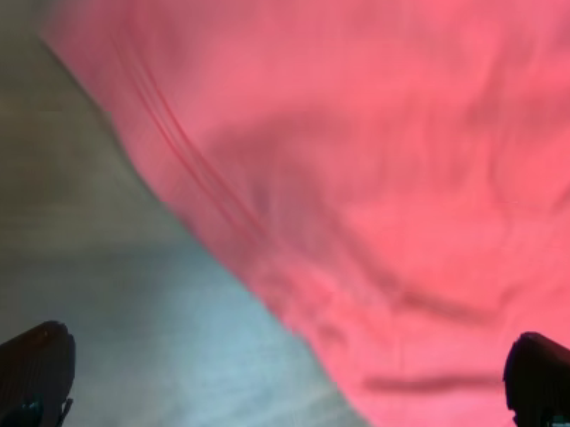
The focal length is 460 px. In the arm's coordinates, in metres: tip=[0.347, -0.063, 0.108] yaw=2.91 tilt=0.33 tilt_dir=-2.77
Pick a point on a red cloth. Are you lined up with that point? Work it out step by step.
Red cloth: at (407, 100)
Where the gripper would land: (222, 194)
Error right in the image ≈ 0.085 m
Error up in the image ≈ 0.040 m
Image right, in the arm's axes = (cos(yaw), sin(yaw)) = (cos(2.91), sin(2.91)) = (-0.973, 0.230)
Image up, in the arm's axes = (-sin(yaw), cos(yaw)) = (-0.230, -0.973)
Move = error right * image right + error up * image up = 0.085 * (-0.973, 0.230) + 0.040 * (-0.230, -0.973) = (-0.092, -0.019) m
Target = tip + move = (0.347, -0.063) + (-0.092, -0.019) = (0.255, -0.082) m
Length of the move = sqrt((-0.092)^2 + (-0.019)^2) = 0.094 m
Lined up (within 0.02 m)? 0.094 >= 0.02, so no
